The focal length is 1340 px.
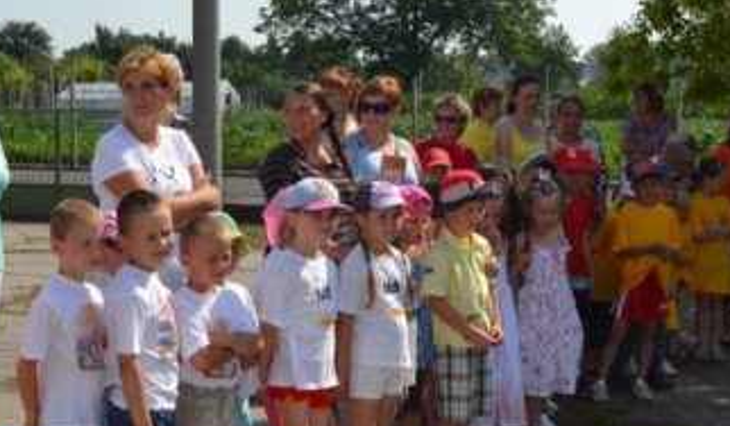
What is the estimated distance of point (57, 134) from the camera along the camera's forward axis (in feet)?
61.4

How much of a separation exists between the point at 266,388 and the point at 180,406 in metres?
0.50

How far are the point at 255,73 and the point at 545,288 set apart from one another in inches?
2606

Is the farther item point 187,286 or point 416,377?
point 416,377

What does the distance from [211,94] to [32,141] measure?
11.4m

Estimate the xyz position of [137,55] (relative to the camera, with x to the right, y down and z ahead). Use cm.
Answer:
(-91, -63, 537)

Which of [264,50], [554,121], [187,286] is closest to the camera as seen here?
[187,286]

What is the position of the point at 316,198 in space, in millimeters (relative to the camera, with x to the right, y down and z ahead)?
(-190, -57, 5208)

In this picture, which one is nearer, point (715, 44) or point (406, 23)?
point (715, 44)

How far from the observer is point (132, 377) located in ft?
14.6

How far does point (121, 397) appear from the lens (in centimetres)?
456

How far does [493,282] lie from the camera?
6342mm

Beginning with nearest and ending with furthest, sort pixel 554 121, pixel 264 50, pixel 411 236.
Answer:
pixel 411 236, pixel 554 121, pixel 264 50

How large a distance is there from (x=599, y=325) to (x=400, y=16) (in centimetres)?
6603

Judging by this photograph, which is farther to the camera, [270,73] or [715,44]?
[270,73]

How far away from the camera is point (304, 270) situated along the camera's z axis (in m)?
5.17

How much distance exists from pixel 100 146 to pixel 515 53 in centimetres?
7064

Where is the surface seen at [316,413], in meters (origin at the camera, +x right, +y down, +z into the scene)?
(-0.19, 0.80, 5.31)

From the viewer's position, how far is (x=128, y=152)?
537cm

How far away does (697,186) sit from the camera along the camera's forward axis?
9.46m

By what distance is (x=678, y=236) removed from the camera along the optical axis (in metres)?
8.31

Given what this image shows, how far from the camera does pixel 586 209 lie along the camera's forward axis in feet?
27.4

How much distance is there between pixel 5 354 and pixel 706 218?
4.99 m
